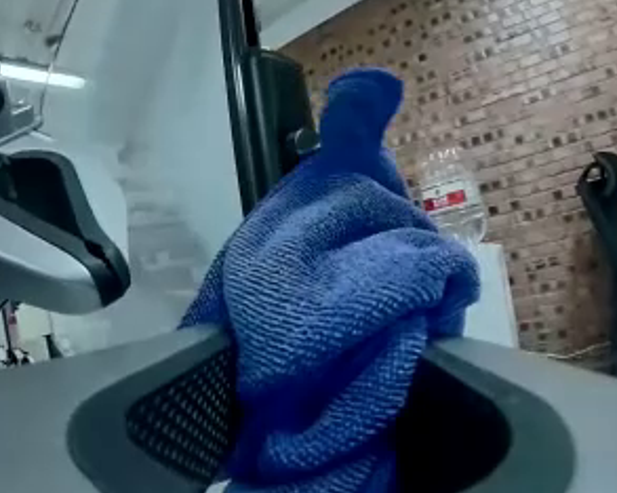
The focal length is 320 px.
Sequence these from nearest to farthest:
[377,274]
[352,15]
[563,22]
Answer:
1. [377,274]
2. [563,22]
3. [352,15]

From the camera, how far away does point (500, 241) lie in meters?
1.306

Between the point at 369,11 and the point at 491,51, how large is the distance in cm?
72.7

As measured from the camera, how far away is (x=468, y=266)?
8.5 cm

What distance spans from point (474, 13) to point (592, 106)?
70.8cm

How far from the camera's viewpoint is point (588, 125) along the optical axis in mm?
991

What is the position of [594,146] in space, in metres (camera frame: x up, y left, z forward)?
(0.359, -1.212, 0.998)

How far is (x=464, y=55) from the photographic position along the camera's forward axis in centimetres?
121.3

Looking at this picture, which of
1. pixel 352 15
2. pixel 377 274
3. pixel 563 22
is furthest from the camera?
pixel 352 15

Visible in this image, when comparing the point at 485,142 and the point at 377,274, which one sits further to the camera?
the point at 485,142

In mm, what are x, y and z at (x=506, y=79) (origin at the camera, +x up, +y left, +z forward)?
(721, -904, 1138)

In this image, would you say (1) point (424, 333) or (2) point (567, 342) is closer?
(1) point (424, 333)

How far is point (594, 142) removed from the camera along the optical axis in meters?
0.992

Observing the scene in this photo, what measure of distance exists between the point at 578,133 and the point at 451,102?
593 mm

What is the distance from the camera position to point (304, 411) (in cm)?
8.9

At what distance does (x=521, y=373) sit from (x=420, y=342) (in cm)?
2.6

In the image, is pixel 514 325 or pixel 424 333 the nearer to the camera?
pixel 424 333

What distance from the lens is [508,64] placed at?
1113mm

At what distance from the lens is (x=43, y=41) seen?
1594 mm

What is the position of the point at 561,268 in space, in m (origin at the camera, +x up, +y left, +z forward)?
(-0.147, -1.095, 1.177)

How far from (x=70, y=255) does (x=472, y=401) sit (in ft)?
0.397

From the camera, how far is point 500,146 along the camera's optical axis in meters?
1.225

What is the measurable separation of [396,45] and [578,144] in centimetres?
100.9
